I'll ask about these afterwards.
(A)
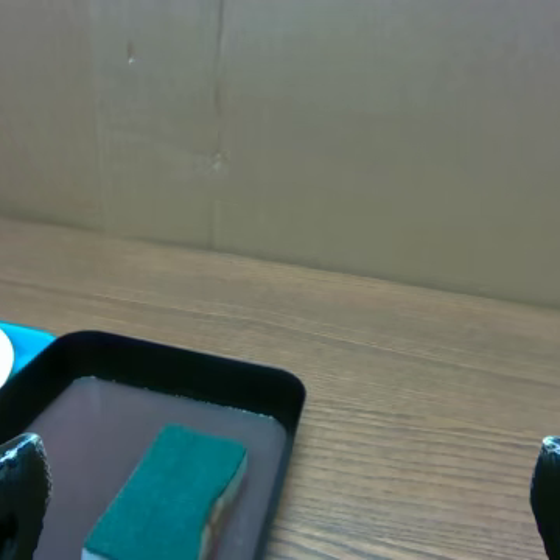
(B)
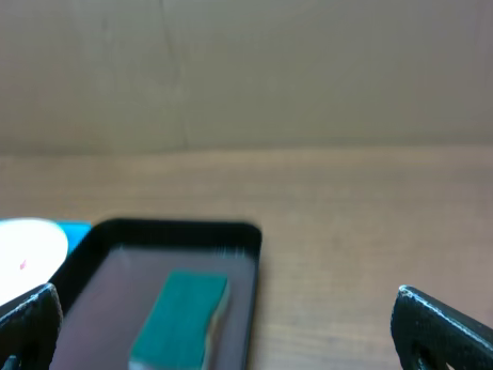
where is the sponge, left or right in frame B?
Left

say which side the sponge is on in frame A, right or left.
Left

